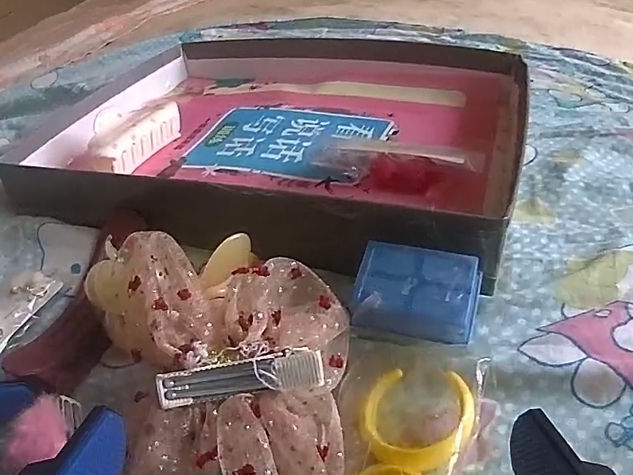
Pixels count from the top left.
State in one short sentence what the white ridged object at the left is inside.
The white ridged object is in the open, shallow dark box.

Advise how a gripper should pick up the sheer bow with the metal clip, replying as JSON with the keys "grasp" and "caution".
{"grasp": "Close the jaws gently on the firm metal clip at the middle of the bow.", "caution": "Avoid pulling on the thin, sheer fabric, which could snag or tear."}

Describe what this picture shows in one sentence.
An open, shallow dark box with a pink and blue printed sheet or book inside sits on a patterned cloth, with a sheer bow hair clip, a small blue case, a yellow ring-shaped item in clear plastic and other small items in front of it.

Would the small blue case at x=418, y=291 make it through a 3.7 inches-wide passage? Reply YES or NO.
YES

